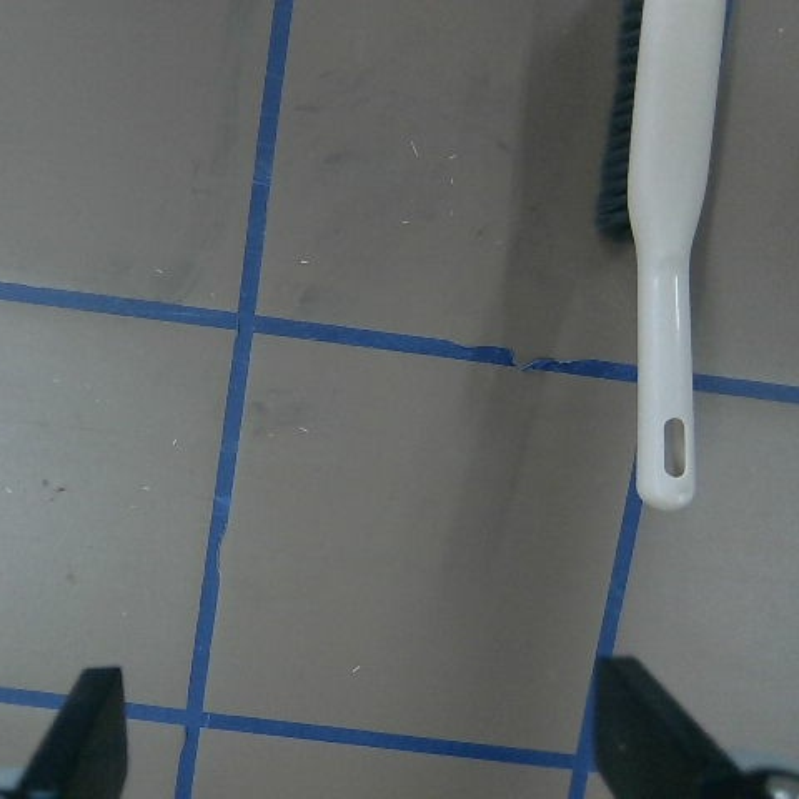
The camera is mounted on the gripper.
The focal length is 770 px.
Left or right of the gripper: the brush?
right

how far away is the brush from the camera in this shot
376 millimetres

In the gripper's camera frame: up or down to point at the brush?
up

